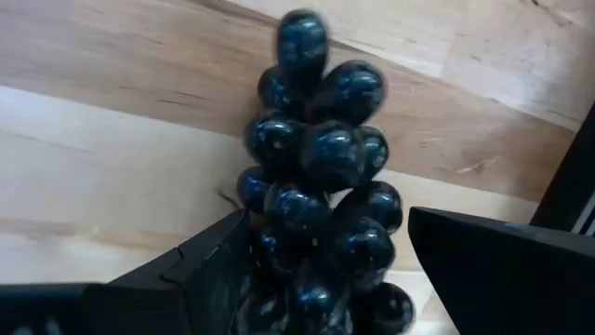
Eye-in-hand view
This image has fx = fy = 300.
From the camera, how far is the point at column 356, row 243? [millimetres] 80 millimetres
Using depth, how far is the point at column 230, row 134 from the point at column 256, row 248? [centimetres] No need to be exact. 5 centimetres
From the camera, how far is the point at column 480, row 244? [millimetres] 70 millimetres
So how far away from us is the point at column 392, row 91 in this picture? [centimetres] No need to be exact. 13 centimetres
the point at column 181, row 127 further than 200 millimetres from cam no
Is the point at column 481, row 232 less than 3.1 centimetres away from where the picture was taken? no
